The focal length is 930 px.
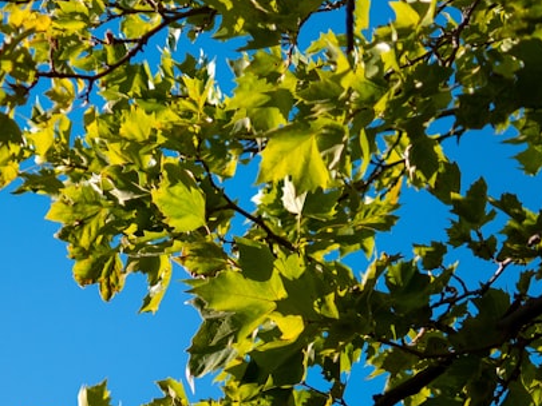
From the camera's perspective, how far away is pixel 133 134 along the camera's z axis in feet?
9.28

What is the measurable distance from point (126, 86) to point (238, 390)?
124cm

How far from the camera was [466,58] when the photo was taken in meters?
2.85

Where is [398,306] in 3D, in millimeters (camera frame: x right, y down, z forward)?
(321, 267, 2395)

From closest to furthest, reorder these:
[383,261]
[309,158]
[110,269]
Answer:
[309,158] → [383,261] → [110,269]

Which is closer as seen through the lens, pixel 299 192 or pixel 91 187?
pixel 299 192

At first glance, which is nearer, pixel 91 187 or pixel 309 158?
pixel 309 158

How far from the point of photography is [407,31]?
232 cm

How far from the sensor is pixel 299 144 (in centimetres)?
220

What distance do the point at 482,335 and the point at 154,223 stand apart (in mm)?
1061

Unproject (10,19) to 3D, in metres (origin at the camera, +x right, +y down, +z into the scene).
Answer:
(-0.76, -0.53, 2.72)

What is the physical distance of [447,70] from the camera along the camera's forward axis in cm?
248

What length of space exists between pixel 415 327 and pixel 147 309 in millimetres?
958

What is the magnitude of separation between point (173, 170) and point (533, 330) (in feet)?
4.04

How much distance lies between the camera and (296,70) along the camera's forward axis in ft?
10.1

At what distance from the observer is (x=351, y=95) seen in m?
2.26

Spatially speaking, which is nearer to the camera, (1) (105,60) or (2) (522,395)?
(2) (522,395)

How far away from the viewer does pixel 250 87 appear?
2.43 metres

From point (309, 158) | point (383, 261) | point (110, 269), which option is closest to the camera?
point (309, 158)

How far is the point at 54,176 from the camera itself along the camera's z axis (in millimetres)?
3168

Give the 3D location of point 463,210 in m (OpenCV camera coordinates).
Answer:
(0.57, 0.03, 2.89)

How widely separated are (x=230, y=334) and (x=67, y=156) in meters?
1.36

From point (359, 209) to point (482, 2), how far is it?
0.77 metres
